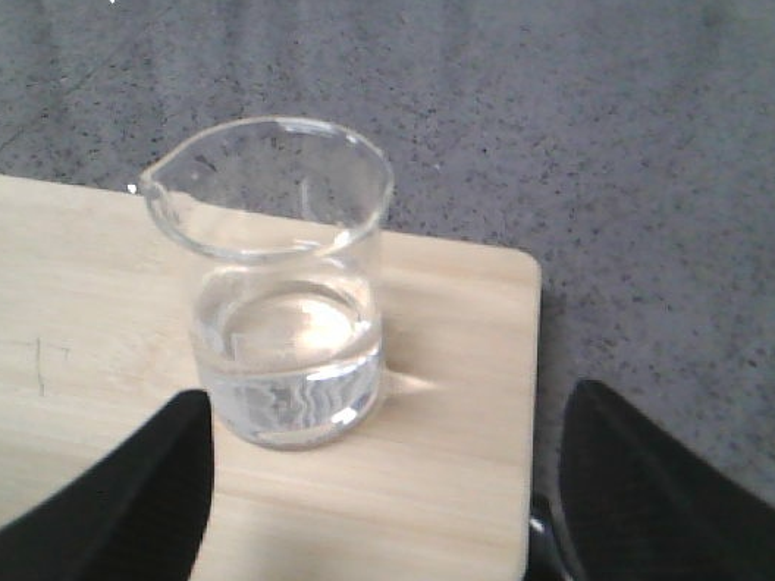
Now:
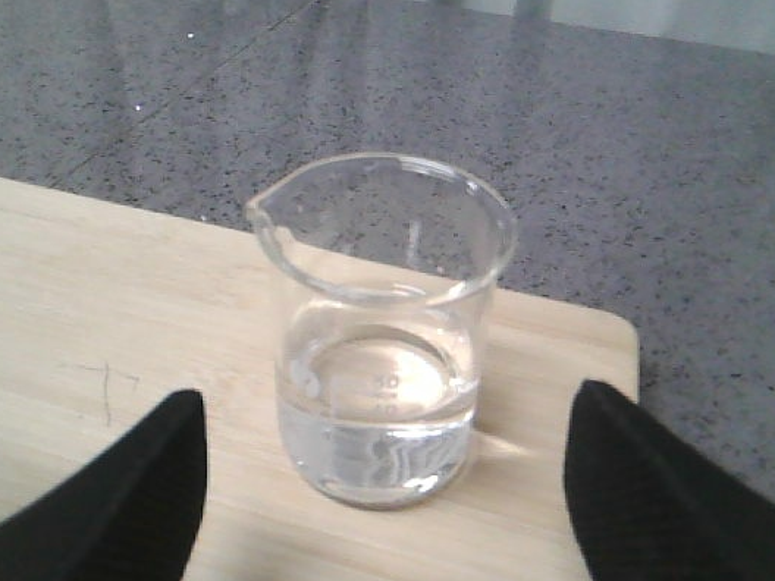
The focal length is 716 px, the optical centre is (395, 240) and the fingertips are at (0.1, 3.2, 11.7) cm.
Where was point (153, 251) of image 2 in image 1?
[78, 225]
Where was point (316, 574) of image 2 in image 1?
[238, 512]
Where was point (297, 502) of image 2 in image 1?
[220, 450]
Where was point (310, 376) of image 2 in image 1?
[221, 337]
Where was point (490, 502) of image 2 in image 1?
[400, 433]
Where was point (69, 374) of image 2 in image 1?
[1, 350]
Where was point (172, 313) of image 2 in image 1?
[99, 284]
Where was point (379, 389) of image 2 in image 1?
[289, 340]
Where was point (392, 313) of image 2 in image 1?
[294, 268]
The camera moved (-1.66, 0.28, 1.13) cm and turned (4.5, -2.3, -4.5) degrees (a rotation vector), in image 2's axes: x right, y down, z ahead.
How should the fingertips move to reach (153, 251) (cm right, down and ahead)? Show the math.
Match in image 1: (78, 225)
Lens distortion: small
Corrected for the turn = (78, 225) rotated by (-4.5, 2.3, 4.5) degrees = (112, 258)
Parallax in x = 112 - 153 = -41 px
Pixels from centre = 112 - 395 = -283 px
Depth = (focal length * move right - pixels from centre * move ahead) / parallax = (716 * (-1.66) - (-283) * 1.13) / (-41) = (-1188.56 - (-319.79)) / (-41) = -868.77 / (-41) = 21.2 cm
Right of the camera = (x - centre x) * depth / focal length = (153 - 395) * 21.2 / 716 = -7.2 cm
Down from the camera = (y - centre y) * depth / focal length = (251 - 240) * 21.2 / 716 = 0.3 cm
Offset = (right, down, depth) - fingertips = (-7.2, 0.3, 21.2) - (0.1, 3.2, 11.7) = (-7.3, -2.9, 9.5) cm
Between the fingers? no
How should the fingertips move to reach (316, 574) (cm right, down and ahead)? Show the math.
Match in image 1: (238, 512)
Lens distortion: small
Corrected for the turn = (238, 512) rotated by (-4.5, 2.3, 4.5) degrees = (240, 563)
Parallax in x = 240 - 316 = -76 px
Pixels from centre = 240 - 395 = -155 px
Depth = (focal length * move right - pixels from centre * move ahead) / parallax = (716 * (-1.66) - (-155) * 1.13) / (-76) = (-1188.56 - (-175.15)) / (-76) = -1013.41 / (-76) = 13.3 cm
Right of the camera = (x - centre x) * depth / focal length = (316 - 395) * 13.3 / 716 = -1.5 cm
Down from the camera = (y - centre y) * depth / focal length = (574 - 240) * 13.3 / 716 = 6.2 cm
Offset = (right, down, depth) - fingertips = (-1.5, 6.2, 13.3) - (0.1, 3.2, 11.7) = (-1.6, 3.0, 1.6) cm
Between the fingers? no
